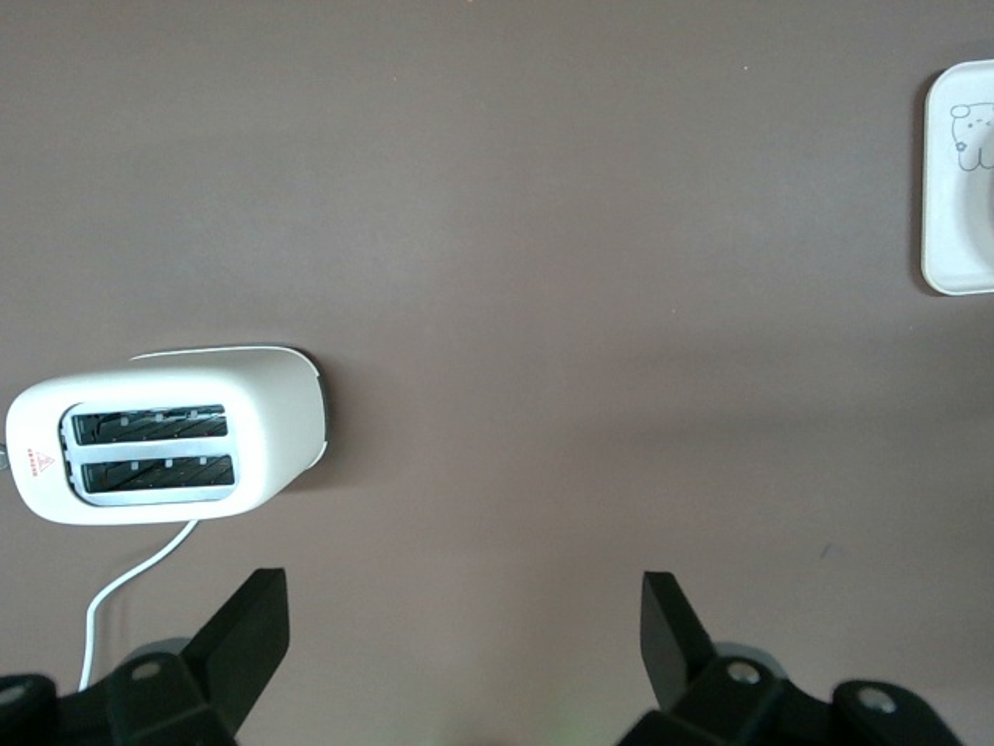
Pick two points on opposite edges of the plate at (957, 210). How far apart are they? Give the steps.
Physical span: about 21.7 cm
Edge pixels: (958, 66), (958, 294)
Span in the image = 294 - 66 = 228 px
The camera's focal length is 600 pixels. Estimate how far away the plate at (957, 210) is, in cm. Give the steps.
Depth = focal length * physical span / span in the image = 600 * 21.7 / 228 = 57.1 cm
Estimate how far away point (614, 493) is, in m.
0.65
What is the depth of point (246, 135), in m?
0.60
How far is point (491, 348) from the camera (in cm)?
62.7
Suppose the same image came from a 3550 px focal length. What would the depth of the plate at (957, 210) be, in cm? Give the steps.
Depth = focal length * physical span / span in the image = 3550 * 21.7 / 228 = 337.9 cm
